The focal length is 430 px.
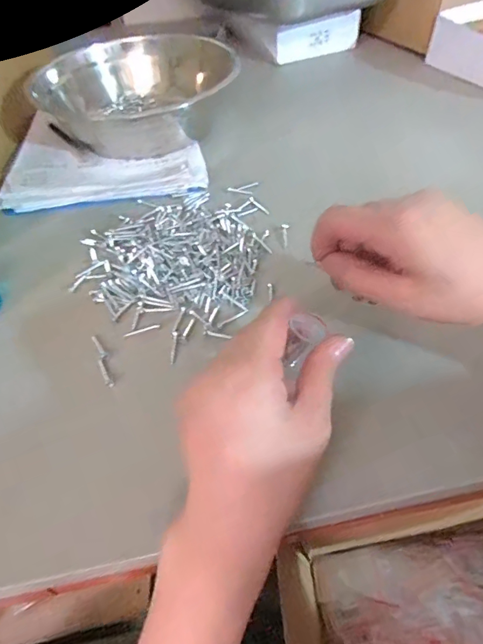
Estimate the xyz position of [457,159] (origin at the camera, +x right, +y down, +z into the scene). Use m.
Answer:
(0.312, -0.235, 0.617)

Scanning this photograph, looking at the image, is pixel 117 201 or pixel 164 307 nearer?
pixel 164 307

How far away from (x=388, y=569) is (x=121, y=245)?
380mm

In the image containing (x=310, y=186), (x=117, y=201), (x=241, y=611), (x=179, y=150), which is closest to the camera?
(x=241, y=611)

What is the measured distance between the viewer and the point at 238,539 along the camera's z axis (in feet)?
0.680

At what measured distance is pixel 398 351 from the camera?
13.03 inches

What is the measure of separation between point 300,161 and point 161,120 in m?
0.342

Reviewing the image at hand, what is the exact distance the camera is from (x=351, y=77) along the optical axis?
669mm

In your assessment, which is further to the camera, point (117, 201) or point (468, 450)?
point (117, 201)

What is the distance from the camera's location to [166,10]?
87.7 centimetres

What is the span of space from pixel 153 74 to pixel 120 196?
0.691 ft

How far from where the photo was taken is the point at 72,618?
839 millimetres

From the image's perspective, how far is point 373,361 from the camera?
333 millimetres

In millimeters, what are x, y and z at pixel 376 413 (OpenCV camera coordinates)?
(103, 70, 327)

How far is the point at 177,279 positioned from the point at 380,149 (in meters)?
0.484

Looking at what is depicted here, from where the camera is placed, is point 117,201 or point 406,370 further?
point 117,201

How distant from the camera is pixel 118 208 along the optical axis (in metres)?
0.459

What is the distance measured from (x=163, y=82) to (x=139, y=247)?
297 mm

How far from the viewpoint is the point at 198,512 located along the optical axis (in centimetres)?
21.8

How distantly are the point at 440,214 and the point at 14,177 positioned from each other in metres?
0.463

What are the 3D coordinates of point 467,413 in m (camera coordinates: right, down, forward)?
(0.166, 0.067, 0.315)

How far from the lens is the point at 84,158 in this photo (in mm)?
516

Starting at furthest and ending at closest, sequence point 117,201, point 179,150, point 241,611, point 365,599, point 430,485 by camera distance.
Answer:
1. point 179,150
2. point 117,201
3. point 365,599
4. point 430,485
5. point 241,611
